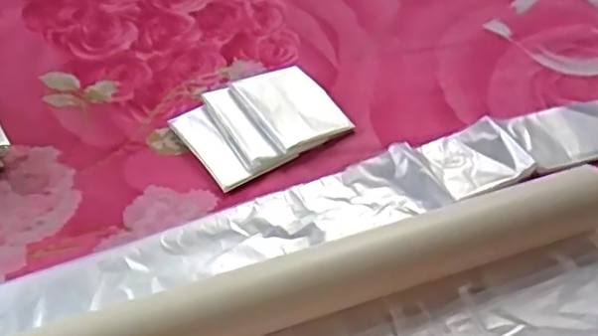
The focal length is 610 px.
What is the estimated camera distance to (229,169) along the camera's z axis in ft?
1.398

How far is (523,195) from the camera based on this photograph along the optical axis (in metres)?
0.377

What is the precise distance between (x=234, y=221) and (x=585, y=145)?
257 millimetres

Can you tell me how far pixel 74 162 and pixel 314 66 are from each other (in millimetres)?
204

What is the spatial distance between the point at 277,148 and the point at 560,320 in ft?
0.700

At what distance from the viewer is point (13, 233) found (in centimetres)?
40.1

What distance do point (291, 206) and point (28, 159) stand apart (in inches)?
7.71

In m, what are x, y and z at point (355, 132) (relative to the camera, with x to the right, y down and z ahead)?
(0.042, -0.027, 0.457)

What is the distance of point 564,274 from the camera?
1.223 feet

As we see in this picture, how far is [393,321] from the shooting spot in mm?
353

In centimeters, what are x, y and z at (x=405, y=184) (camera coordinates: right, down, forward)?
(7.2, 1.1, 41.3)

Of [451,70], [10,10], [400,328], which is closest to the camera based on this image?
[400,328]

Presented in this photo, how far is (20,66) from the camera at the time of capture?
50.3 centimetres

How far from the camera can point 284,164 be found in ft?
1.448

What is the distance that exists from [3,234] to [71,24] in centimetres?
22.2

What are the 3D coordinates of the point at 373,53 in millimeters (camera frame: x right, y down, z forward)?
(64, -98, 519)

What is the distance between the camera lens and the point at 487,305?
36.0cm

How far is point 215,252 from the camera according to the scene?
0.384 m

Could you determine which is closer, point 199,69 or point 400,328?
point 400,328

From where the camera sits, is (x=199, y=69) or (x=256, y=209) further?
(x=199, y=69)

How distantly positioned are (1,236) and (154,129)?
128mm

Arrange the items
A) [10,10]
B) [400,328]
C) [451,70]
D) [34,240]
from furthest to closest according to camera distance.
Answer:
[10,10] > [451,70] > [34,240] > [400,328]

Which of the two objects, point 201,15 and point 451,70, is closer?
point 451,70
